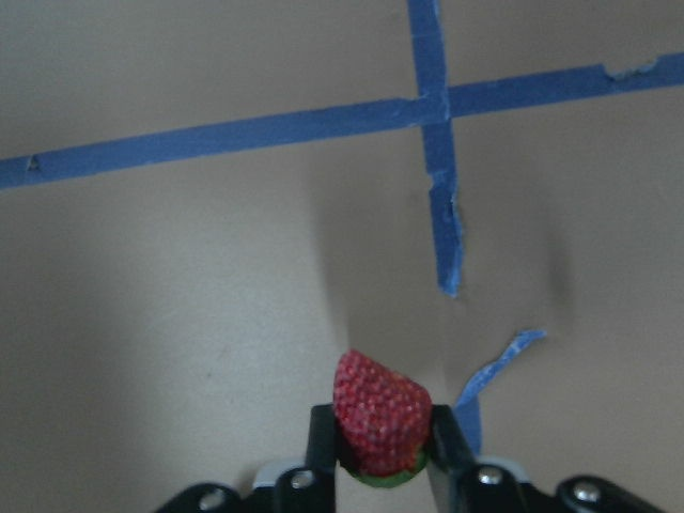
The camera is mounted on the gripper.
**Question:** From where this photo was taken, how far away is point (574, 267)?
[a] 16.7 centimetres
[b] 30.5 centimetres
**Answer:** [a] 16.7 centimetres

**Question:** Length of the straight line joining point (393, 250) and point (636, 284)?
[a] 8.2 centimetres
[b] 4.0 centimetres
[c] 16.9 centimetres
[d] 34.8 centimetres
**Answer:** [a] 8.2 centimetres

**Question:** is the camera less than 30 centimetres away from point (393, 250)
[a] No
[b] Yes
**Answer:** [b] Yes

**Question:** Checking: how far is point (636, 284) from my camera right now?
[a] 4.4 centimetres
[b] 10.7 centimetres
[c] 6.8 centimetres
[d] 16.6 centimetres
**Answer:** [d] 16.6 centimetres

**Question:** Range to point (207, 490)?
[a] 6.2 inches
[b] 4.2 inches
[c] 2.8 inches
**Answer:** [b] 4.2 inches

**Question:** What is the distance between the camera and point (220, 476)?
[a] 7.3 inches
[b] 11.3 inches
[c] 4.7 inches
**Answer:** [a] 7.3 inches

